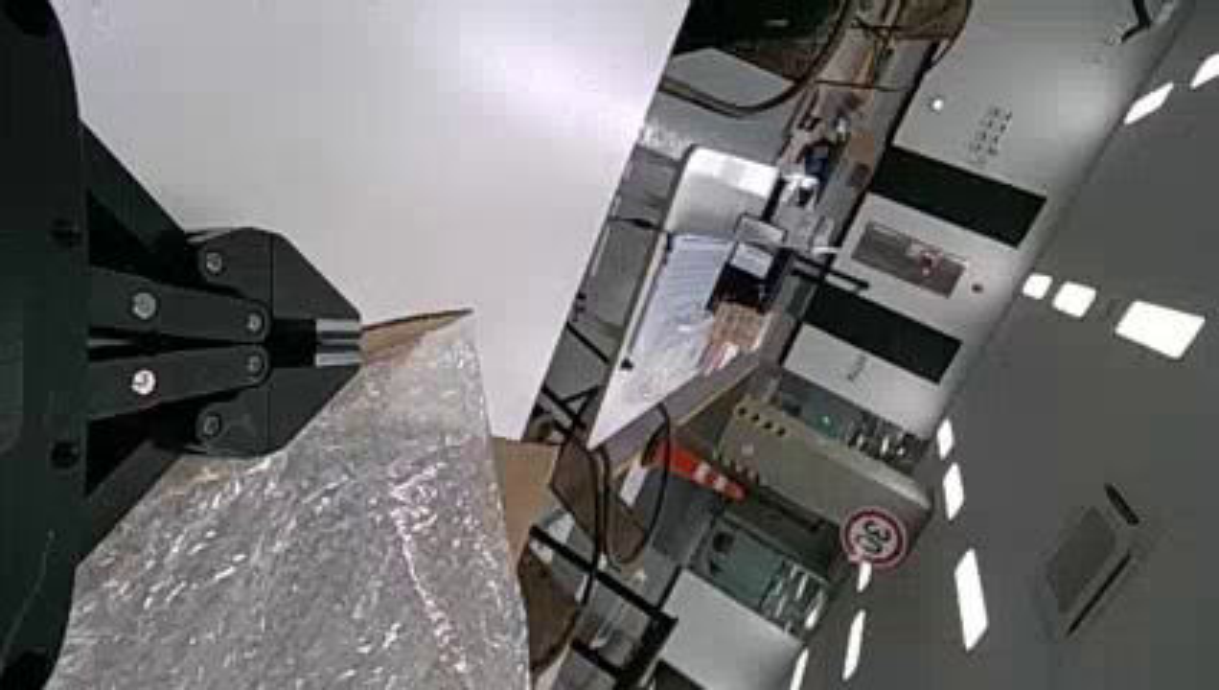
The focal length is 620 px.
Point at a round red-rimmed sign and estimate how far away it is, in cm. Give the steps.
Pixel: (875, 530)
Edge pixels: (874, 510), (874, 567)
Size in pixels = 567 - 510 = 57 px
True size: about 43.5 cm
Depth = focal length * true size / size in pixels = 620 * 43.5 / 57 = 473.2 cm
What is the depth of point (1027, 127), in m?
8.329
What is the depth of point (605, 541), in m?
1.805
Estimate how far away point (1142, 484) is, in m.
3.383
